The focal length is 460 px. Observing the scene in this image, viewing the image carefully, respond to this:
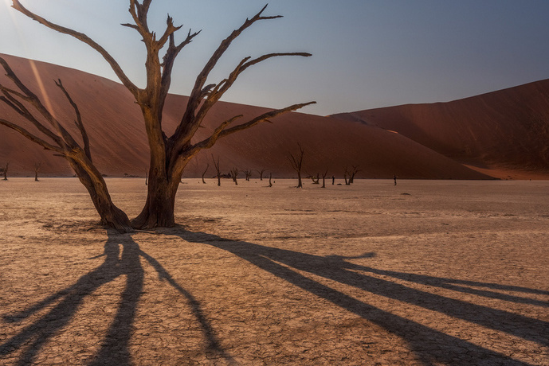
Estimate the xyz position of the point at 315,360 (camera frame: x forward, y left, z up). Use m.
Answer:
(2.86, -0.21, -1.03)

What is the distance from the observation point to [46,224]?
8585mm

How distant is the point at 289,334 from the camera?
328 cm

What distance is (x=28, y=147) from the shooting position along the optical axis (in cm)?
5272

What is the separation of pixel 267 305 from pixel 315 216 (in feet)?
27.8

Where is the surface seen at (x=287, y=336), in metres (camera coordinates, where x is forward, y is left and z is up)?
(3.24, -0.06, -1.02)

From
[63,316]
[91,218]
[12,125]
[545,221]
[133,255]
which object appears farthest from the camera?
[545,221]

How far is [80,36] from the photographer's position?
755 cm

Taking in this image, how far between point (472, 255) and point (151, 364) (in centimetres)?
557

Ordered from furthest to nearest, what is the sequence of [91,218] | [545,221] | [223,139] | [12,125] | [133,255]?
[223,139]
[545,221]
[91,218]
[12,125]
[133,255]

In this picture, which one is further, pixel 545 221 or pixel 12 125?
pixel 545 221

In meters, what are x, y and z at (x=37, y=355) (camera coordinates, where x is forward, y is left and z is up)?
(2.60, 1.40, -1.02)

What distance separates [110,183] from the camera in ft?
119

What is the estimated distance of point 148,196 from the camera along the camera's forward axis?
8.87m

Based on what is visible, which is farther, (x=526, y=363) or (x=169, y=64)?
(x=169, y=64)

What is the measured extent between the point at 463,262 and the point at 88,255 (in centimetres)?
477

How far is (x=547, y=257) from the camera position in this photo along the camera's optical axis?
7.10 m

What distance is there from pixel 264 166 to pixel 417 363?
73.2 metres

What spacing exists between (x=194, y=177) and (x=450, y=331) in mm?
56255

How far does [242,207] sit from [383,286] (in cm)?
1026

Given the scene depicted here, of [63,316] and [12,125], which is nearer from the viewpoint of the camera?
[63,316]

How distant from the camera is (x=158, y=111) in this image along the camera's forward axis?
8.58m

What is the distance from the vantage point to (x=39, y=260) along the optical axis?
529 centimetres
